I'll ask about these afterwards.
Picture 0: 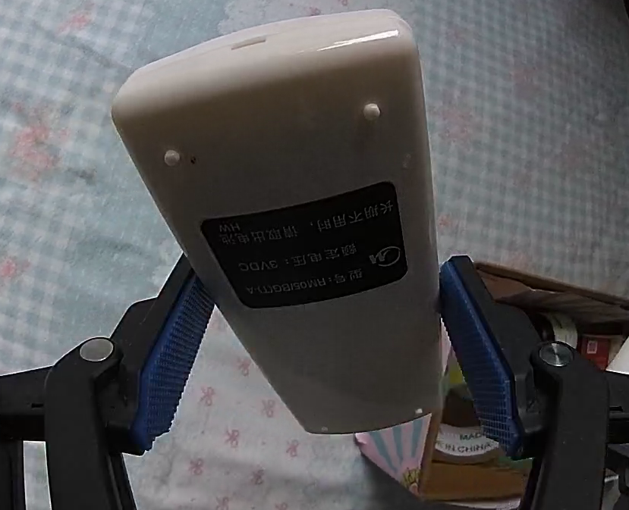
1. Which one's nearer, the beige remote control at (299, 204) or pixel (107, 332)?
The beige remote control at (299, 204), I think.
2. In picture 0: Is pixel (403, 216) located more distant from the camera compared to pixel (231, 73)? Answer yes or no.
Yes
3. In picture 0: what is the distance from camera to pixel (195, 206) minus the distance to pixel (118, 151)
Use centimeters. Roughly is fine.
Close to -24 cm.
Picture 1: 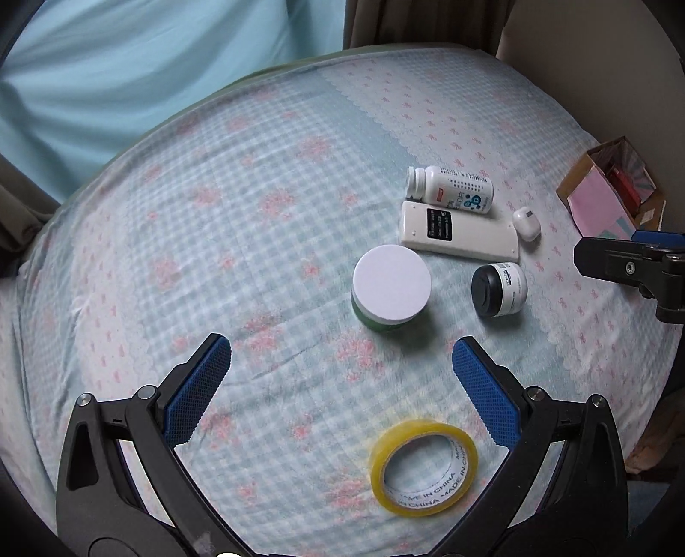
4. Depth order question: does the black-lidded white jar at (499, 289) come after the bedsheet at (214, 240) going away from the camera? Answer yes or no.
No
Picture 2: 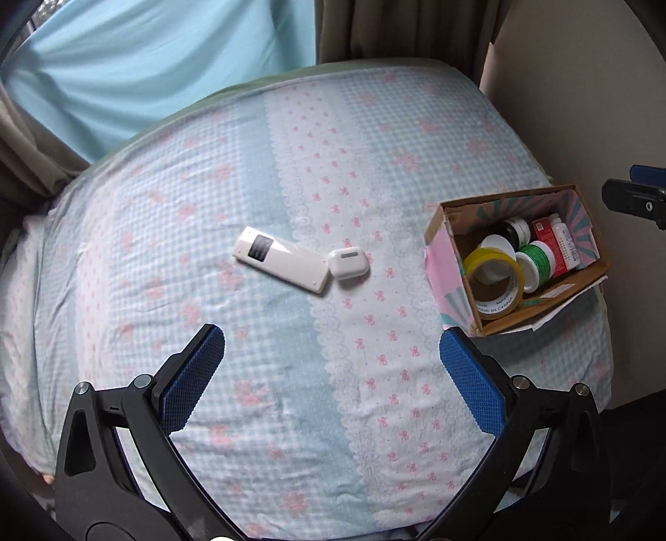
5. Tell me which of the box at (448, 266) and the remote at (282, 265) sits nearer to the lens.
It's the box.
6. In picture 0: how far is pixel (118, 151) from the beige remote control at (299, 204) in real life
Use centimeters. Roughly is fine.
My estimate is 29 cm.
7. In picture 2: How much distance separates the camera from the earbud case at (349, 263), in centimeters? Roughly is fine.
I'd say 36 cm.
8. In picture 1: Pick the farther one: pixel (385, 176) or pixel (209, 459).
That's pixel (385, 176).
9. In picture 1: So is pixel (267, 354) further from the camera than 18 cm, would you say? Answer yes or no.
Yes
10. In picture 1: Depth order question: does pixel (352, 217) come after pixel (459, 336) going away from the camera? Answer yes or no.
Yes
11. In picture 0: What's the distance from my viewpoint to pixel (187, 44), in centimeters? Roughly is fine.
Looks like 35 cm.
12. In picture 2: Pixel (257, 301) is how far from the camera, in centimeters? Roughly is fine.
I'd estimate 37 cm.
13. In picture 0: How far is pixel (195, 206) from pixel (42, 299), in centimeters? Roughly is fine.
They're about 28 cm apart.
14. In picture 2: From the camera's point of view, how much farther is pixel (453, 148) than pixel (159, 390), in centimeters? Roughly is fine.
It's 39 cm farther away.
